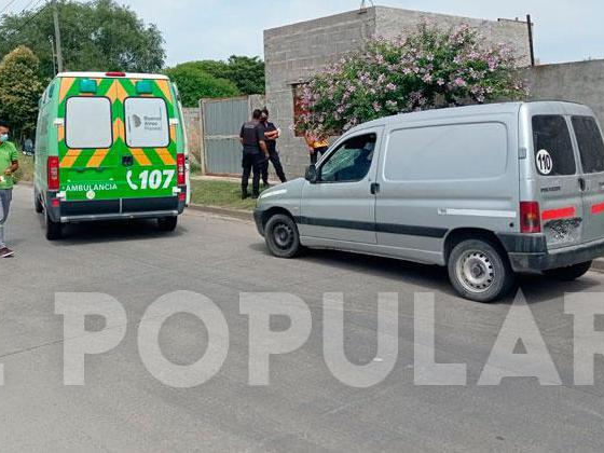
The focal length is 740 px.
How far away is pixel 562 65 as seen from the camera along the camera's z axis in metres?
12.6

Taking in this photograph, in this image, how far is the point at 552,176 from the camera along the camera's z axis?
22.6 ft

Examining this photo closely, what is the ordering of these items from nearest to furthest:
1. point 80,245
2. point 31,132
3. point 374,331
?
point 374,331 → point 80,245 → point 31,132

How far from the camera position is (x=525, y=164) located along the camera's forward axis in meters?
6.72

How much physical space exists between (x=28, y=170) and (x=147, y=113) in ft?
51.9

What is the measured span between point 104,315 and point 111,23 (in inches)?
2227

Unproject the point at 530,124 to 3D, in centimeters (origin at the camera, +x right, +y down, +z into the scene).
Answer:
(206, -92, 681)

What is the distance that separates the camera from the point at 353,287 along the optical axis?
304 inches

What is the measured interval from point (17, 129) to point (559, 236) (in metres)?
35.5

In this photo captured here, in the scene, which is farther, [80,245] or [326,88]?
[326,88]

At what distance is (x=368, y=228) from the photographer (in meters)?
8.18

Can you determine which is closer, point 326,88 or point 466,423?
point 466,423

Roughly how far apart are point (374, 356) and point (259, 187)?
1050cm

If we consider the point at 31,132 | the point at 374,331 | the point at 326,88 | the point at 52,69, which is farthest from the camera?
the point at 52,69

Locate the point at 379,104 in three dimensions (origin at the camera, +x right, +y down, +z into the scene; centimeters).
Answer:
(127, -203, 1234)

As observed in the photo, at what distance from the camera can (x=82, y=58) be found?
186 feet

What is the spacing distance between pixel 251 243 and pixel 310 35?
7901 mm

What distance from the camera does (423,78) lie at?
12.0 m

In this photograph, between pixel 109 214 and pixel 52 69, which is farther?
pixel 52 69

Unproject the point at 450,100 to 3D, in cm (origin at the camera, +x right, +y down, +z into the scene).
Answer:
(247, -210, 1253)

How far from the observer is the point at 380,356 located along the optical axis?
18.1ft

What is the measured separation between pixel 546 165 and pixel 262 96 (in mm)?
12779

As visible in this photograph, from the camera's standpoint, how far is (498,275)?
6977mm
